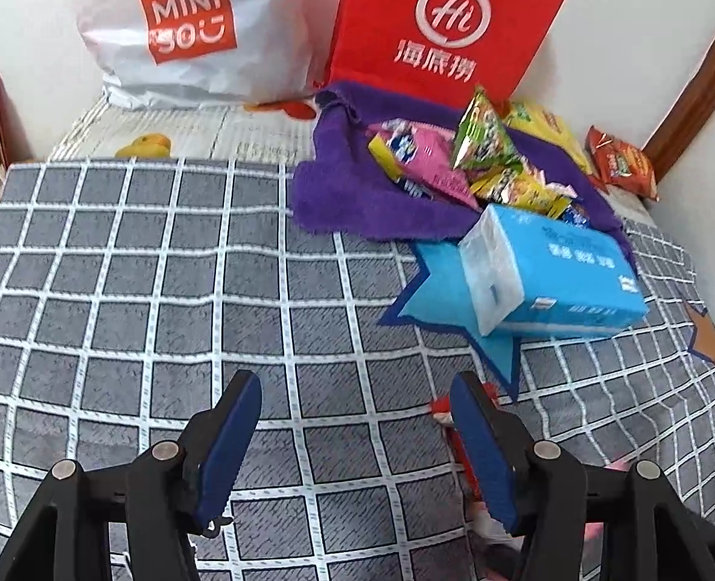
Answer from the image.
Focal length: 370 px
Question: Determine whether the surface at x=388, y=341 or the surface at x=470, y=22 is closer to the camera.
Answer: The surface at x=388, y=341.

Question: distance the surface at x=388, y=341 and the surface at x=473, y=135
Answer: About 17.2 cm.

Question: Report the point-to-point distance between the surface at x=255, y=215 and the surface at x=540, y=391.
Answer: About 24.7 cm.

